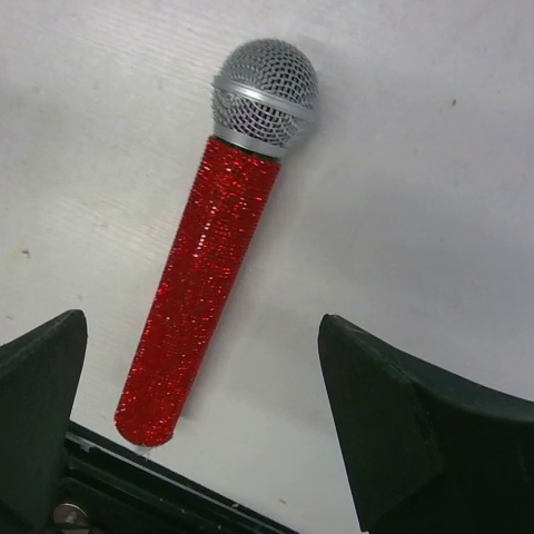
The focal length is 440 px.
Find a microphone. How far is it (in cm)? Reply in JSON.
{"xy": [265, 82], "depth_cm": 18.5}
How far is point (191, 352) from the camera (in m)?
0.24
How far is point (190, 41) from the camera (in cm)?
23.3
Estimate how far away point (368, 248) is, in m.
0.24
